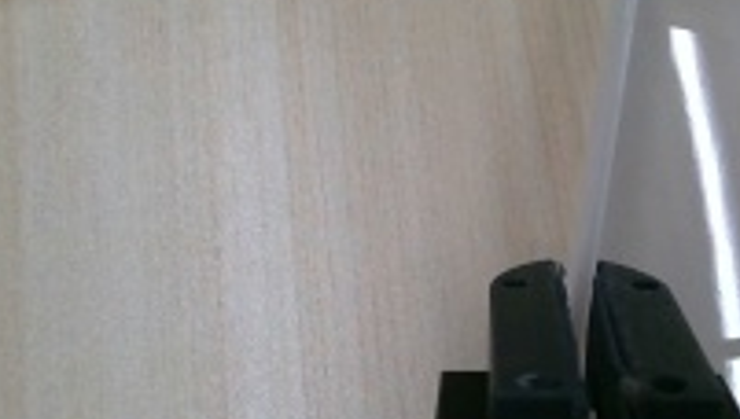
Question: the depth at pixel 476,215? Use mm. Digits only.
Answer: 124

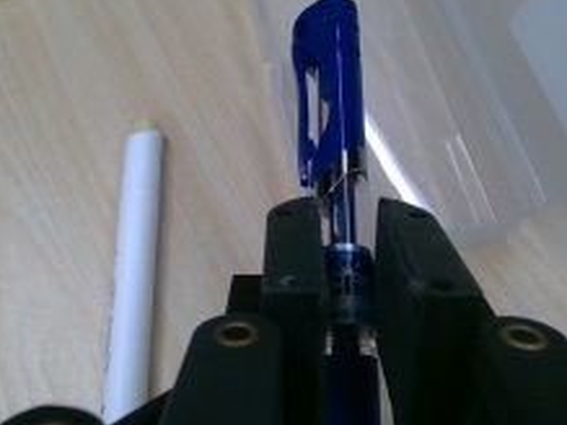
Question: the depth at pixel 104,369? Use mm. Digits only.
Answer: 165

